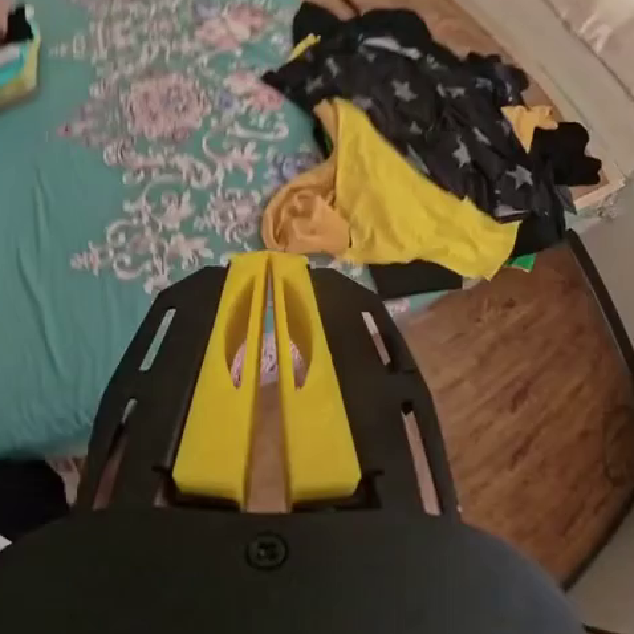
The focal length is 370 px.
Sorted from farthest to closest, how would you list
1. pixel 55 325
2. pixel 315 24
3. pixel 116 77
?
pixel 315 24
pixel 116 77
pixel 55 325

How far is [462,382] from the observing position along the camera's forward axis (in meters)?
1.647

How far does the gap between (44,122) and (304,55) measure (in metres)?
0.850

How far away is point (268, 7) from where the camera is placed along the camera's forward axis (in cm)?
107.0

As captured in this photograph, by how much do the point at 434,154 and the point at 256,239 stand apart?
0.569m

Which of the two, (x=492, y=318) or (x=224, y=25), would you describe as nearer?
(x=224, y=25)

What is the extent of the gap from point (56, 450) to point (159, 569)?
840mm

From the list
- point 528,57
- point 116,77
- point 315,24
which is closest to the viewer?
point 116,77

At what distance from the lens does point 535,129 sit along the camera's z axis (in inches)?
47.86

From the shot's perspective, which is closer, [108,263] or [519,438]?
[108,263]

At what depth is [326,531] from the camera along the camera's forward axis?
0.053 m

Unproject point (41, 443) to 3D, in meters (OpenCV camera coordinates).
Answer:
(-0.569, 0.295, 0.635)

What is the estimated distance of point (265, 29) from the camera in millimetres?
1036

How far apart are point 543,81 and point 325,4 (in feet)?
3.754

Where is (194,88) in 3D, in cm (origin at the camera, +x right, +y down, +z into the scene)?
(-34.4, -65.7, 89.7)

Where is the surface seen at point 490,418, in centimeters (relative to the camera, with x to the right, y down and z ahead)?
(81.5, 48.8, 164.7)

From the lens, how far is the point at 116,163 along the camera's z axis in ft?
2.578

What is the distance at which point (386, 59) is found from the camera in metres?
1.036

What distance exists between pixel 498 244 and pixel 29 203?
126.8cm

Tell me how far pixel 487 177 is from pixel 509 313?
1.033m

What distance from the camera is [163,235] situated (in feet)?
2.589

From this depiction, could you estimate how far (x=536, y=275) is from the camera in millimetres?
1934

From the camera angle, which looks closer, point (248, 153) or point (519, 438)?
point (248, 153)
